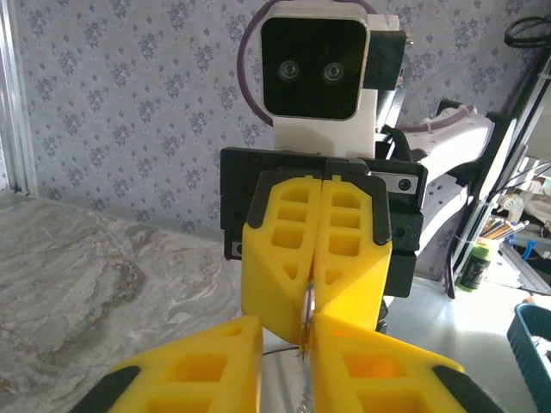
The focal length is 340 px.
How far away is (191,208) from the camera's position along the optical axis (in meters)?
0.80

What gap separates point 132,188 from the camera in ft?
2.63

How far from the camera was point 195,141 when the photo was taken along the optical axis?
2.410ft

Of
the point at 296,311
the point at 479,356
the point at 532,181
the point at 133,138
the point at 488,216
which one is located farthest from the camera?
the point at 133,138

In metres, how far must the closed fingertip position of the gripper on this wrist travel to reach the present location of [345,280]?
0.02

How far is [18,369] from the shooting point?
0.40 metres

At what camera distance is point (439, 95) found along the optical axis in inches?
24.81

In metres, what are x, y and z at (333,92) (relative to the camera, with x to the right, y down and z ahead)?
(0.023, -0.049, 0.145)

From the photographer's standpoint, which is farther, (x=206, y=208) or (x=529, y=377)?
(x=206, y=208)

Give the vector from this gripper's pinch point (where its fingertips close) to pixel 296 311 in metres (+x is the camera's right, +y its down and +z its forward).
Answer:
(0.003, -0.006, 0.002)

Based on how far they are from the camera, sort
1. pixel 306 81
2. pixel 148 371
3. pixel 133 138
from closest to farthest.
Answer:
pixel 148 371 < pixel 306 81 < pixel 133 138

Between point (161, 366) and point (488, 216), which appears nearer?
point (161, 366)

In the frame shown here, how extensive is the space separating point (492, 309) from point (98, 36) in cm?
98.8

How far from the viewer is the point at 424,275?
764 mm

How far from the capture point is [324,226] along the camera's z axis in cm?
11.7

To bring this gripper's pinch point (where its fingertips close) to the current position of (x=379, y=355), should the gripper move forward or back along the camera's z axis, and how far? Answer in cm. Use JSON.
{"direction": "back", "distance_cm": 2.2}

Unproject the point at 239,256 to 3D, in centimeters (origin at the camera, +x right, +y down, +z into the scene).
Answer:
(-2.2, 2.7, 18.5)

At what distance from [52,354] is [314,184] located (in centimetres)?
46.4

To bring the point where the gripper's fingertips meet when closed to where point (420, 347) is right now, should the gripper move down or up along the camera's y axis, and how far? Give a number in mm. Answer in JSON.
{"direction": "down", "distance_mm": 202}

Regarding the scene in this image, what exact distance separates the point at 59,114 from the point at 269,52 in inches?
31.41

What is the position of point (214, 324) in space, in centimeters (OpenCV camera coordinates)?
(-10.1, 18.3, 52.4)

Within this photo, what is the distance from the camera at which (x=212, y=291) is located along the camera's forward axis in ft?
1.94

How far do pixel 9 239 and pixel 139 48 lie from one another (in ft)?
1.43

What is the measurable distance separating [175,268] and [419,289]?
0.51 meters

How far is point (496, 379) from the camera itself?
0.53 meters

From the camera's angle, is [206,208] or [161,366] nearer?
[161,366]

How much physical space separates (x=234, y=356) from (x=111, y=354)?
0.46 meters
